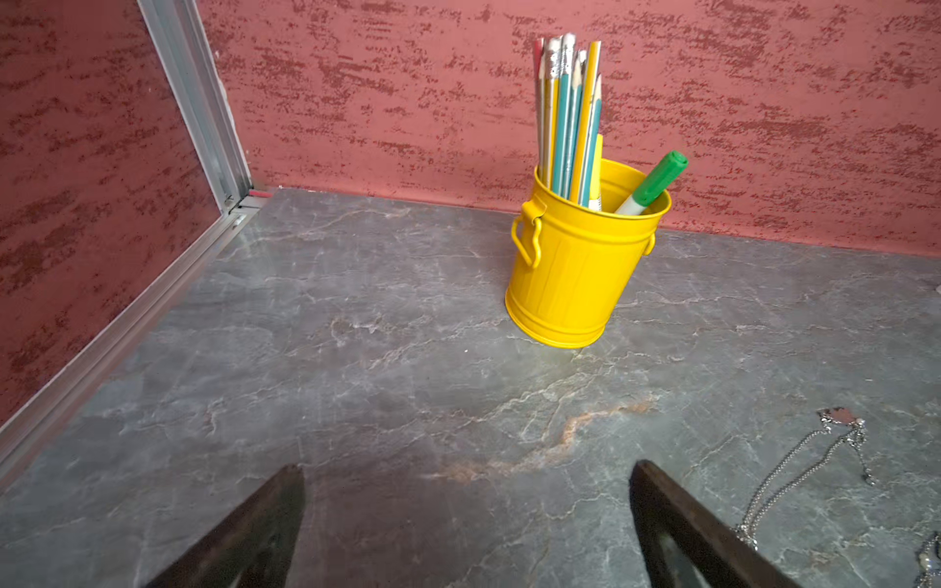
TCP approach distance the green marker at column 662, row 178: 17 cm
the green marker at column 662, row 178 vertical alignment error from the gripper axis, hand camera: 5 cm up
sideways move to the green marker at column 662, row 178: 13 cm right
